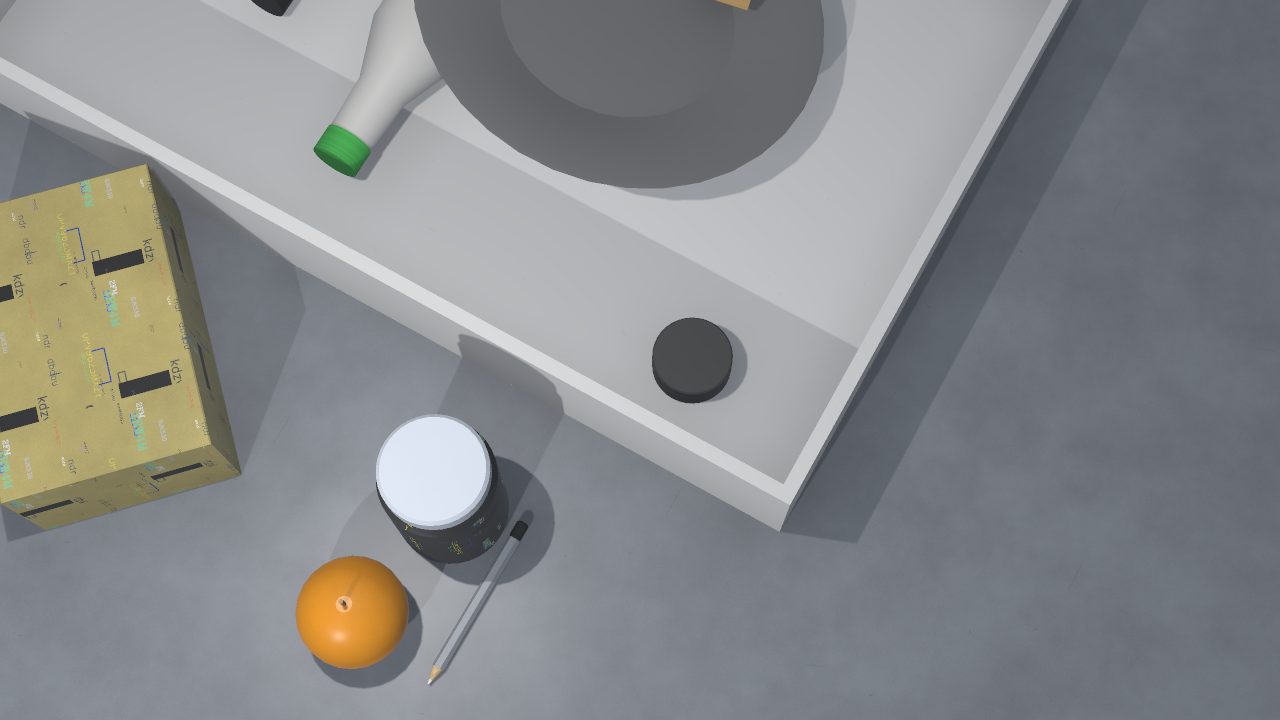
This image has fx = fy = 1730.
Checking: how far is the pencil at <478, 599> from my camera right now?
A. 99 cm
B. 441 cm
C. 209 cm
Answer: A
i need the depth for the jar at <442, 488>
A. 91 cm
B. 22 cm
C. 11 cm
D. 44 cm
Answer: A
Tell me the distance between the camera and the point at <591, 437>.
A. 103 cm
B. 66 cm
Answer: A
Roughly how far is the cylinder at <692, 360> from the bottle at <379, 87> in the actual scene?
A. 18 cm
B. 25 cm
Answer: B
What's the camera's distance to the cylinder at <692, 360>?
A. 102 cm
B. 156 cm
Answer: A
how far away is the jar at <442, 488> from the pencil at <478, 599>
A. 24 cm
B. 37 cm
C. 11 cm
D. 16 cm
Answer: C
